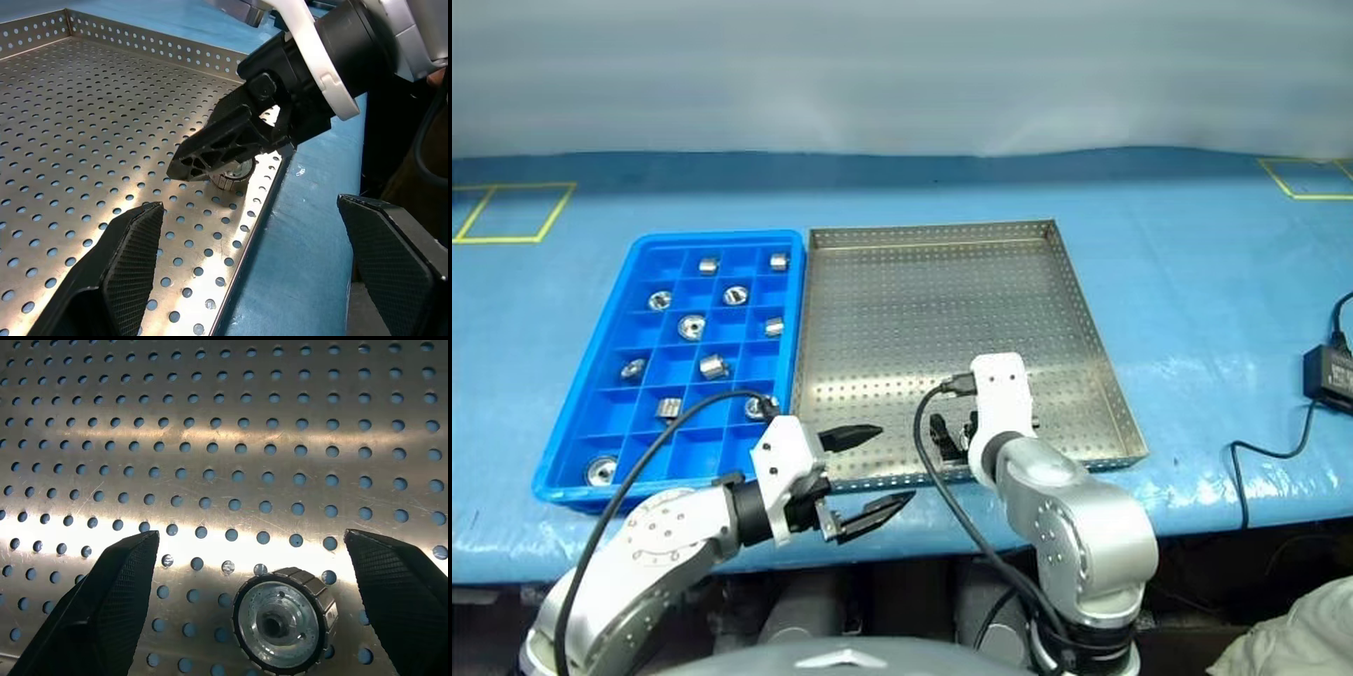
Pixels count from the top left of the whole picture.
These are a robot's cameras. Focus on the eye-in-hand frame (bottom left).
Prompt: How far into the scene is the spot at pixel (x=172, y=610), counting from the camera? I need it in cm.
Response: 16.3 cm

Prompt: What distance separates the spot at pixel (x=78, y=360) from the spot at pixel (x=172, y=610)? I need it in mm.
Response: 216 mm

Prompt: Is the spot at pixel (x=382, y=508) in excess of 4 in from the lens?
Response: Yes

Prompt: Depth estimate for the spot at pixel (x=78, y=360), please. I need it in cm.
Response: 23.0 cm

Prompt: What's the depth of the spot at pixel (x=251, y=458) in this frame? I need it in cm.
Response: 18.1 cm

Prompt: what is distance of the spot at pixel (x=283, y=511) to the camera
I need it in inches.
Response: 6.6 in

